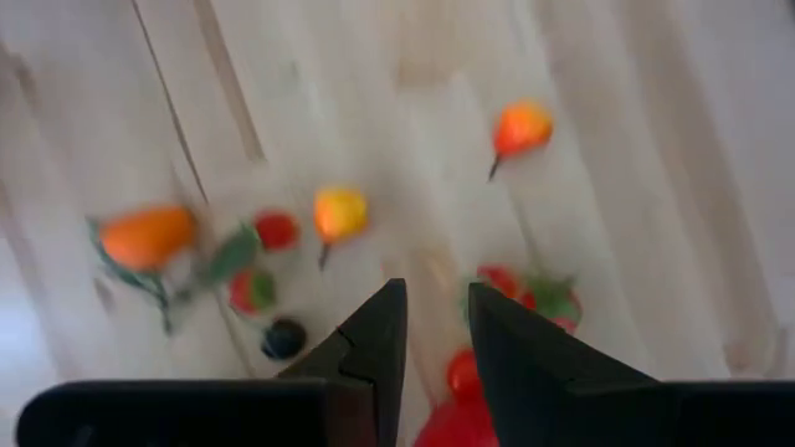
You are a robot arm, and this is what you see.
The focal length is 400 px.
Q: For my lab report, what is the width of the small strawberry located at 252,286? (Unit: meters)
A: 0.025 metres, roughly.
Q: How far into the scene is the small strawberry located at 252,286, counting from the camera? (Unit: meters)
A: Estimated at 0.237 metres.
